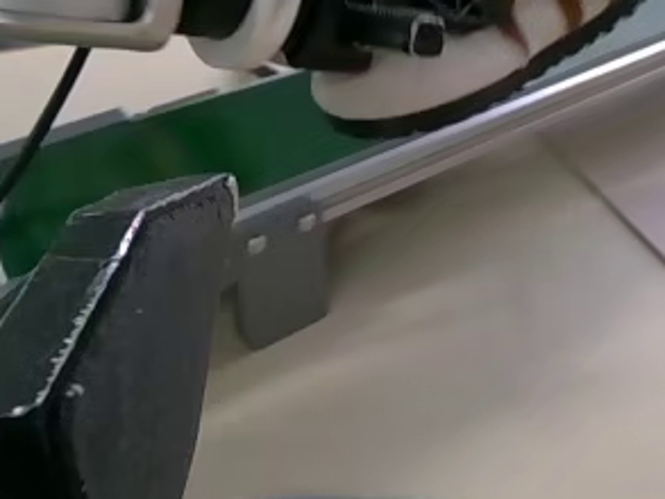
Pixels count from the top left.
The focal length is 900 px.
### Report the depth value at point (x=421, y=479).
307 millimeters

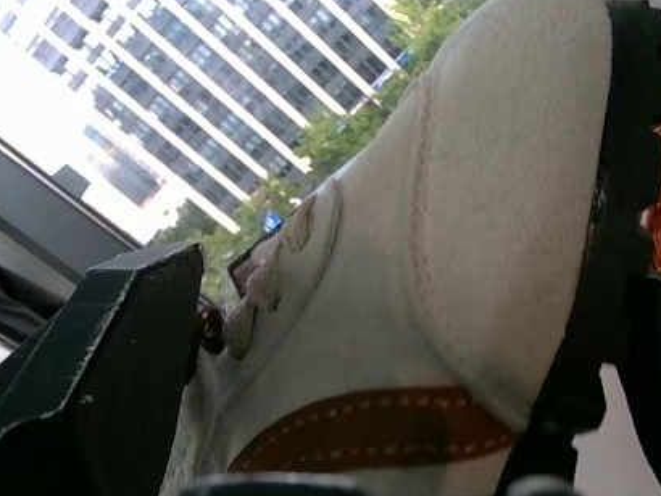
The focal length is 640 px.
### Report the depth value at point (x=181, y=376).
96 millimeters

